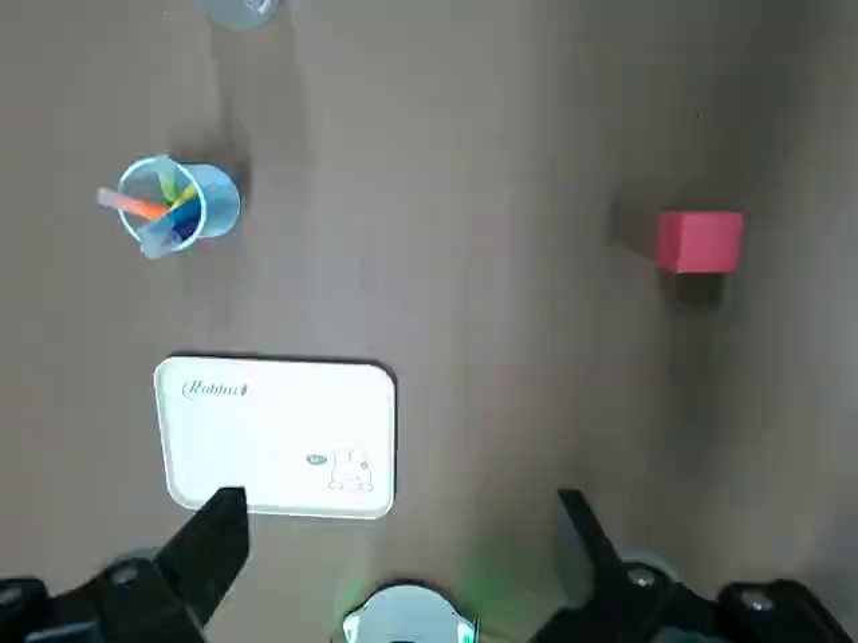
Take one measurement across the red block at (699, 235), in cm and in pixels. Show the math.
Actual span ≈ 6.2 cm
Opposite edges: (699, 212), (699, 272)
Span in the image = 272 − 212 = 60 px
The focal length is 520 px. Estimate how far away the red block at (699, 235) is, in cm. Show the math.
Distance from the camera = focal length × actual span ÷ span in the image = 520 × 6.2 ÷ 60 = 53.7 cm
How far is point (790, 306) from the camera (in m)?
0.61
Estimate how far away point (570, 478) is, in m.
0.68
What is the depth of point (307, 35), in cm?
54.9
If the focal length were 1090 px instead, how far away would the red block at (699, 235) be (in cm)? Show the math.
Distance from the camera = focal length × actual span ÷ span in the image = 1090 × 6.2 ÷ 60 = 112.6 cm
